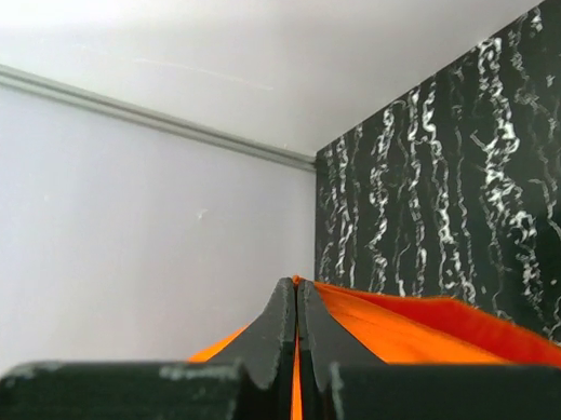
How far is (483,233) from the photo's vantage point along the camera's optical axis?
24.53 inches

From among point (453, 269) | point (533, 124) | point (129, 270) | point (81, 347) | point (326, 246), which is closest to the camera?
point (533, 124)

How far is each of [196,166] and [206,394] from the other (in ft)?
3.235

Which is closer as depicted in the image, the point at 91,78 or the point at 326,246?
the point at 91,78

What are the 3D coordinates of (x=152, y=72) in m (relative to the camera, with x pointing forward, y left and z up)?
(0.814, 0.237, 0.256)

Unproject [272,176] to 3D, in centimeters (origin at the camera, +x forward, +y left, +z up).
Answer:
(109.1, 1.8, 8.4)

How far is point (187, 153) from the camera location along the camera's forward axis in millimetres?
991

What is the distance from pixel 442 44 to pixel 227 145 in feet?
1.727

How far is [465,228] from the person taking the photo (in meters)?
0.655

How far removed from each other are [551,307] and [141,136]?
2.729 ft

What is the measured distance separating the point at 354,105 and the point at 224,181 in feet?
1.141

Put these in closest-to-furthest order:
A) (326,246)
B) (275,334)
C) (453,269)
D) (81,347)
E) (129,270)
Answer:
(275,334)
(453,269)
(81,347)
(129,270)
(326,246)

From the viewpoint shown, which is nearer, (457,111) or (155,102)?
(457,111)

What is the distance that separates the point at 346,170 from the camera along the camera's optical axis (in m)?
0.978

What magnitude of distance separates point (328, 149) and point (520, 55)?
508 mm

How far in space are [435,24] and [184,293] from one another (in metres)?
0.693

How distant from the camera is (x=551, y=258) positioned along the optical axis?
0.525 meters

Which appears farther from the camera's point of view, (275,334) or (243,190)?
(243,190)

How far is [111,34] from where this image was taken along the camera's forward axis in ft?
2.364

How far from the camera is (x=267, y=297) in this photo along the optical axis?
997 millimetres

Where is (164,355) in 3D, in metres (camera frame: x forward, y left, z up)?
(0.853, 0.234, -0.296)

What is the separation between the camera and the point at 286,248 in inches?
41.59

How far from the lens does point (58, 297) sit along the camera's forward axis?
792 millimetres
